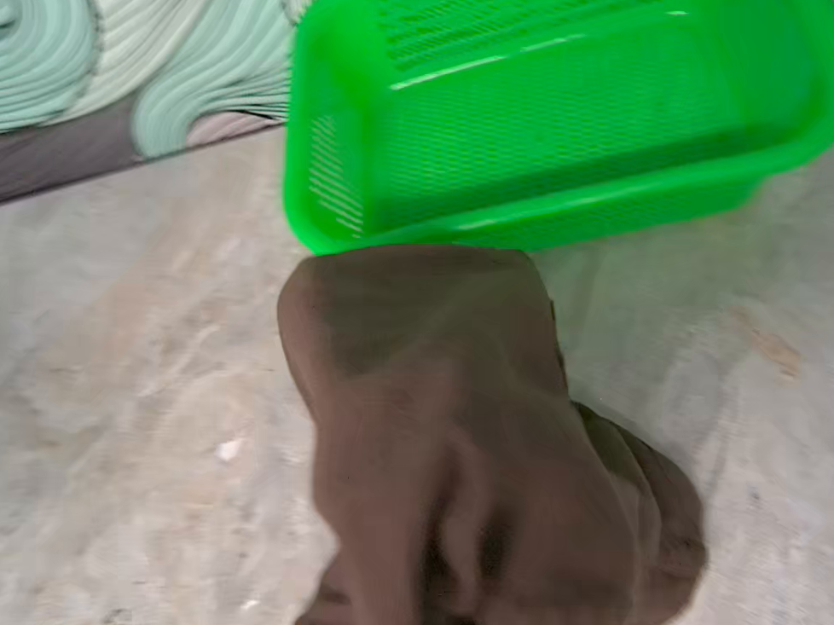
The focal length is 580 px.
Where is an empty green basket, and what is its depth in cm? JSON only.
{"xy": [555, 81], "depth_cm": 50.5}
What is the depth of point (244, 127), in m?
0.614
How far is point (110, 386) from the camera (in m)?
0.514
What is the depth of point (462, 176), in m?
0.493
